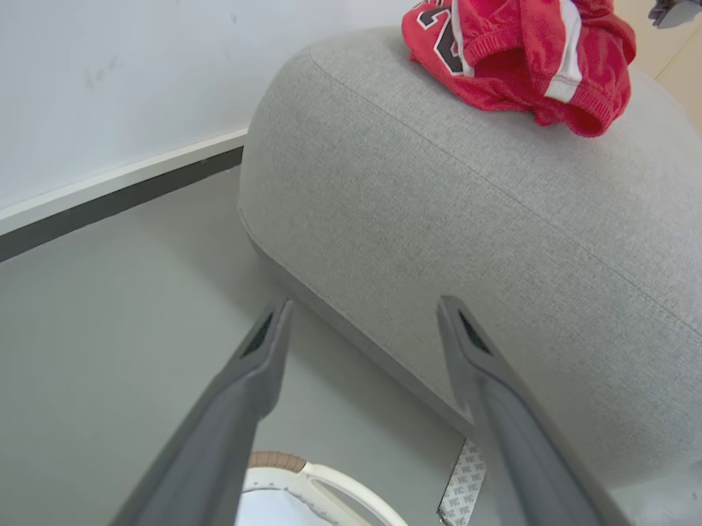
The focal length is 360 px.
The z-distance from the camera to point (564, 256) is 27.9 centimetres.
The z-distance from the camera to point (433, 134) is 30.8 centimetres.
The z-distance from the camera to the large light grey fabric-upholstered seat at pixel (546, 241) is 28.2 centimetres.
